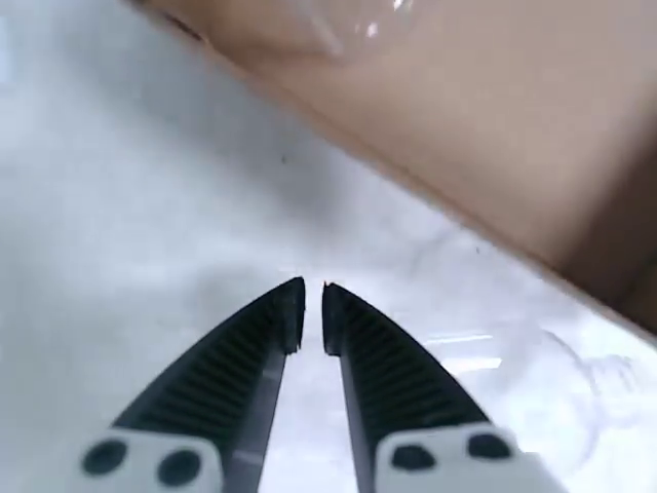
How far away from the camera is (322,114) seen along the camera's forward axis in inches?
5.45

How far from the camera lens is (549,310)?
0.15 meters

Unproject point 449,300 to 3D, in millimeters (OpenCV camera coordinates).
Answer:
(35, 17, 147)

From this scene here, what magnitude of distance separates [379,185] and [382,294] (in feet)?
0.11

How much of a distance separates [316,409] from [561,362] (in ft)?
0.27

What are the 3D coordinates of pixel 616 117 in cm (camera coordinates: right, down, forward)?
(8.3, -3.9, 13.9)

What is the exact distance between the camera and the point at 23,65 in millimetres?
134

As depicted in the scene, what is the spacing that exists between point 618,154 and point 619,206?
16 millimetres

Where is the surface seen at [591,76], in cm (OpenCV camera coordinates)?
(7.5, -5.0, 13.7)

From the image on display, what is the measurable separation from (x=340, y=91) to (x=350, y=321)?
2.66 inches

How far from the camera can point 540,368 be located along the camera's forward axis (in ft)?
0.50

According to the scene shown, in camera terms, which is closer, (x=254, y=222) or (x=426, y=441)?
(x=426, y=441)

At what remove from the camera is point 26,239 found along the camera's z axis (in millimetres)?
141

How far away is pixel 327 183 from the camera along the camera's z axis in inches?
5.56

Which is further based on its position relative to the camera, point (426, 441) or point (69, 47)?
point (69, 47)

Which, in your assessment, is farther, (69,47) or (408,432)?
(69,47)

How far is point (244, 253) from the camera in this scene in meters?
0.14

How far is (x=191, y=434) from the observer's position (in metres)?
0.08

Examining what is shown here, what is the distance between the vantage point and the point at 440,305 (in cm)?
14.8

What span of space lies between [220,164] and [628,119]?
12.3 centimetres

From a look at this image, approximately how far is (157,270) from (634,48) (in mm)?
158
